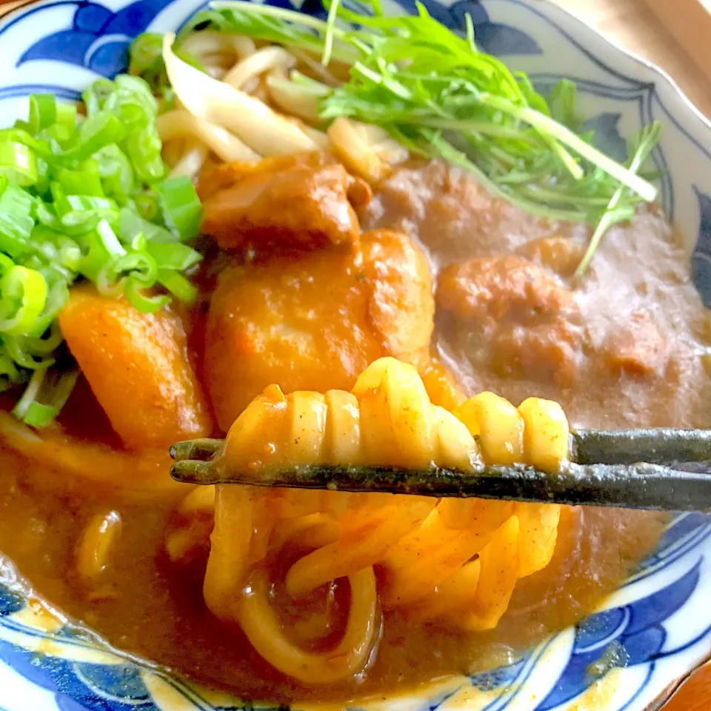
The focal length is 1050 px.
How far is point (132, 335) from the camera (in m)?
0.198
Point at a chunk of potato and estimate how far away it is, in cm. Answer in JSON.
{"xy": [136, 368], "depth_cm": 19.7}
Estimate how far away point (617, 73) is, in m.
0.244
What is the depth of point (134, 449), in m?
0.200
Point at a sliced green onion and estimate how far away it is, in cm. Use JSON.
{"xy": [180, 207], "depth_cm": 21.7}
